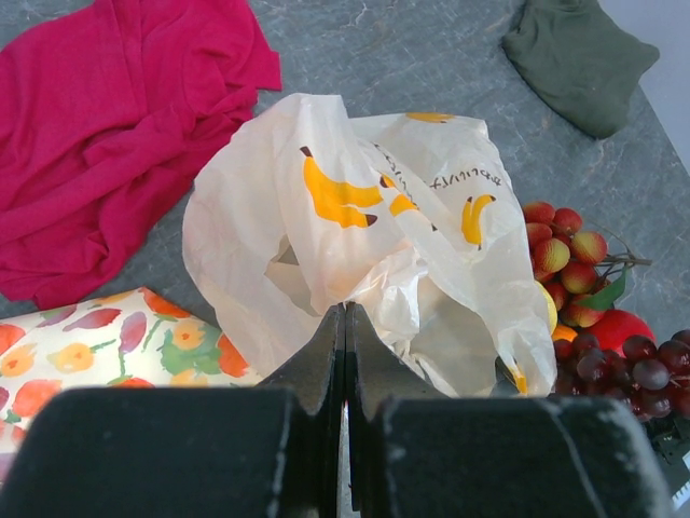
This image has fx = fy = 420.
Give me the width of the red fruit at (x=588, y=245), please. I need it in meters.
~0.040 m
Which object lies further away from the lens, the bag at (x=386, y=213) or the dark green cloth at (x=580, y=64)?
the dark green cloth
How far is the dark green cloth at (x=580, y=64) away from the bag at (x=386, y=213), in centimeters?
~63.8 cm
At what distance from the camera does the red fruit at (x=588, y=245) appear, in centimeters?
~46.8 cm
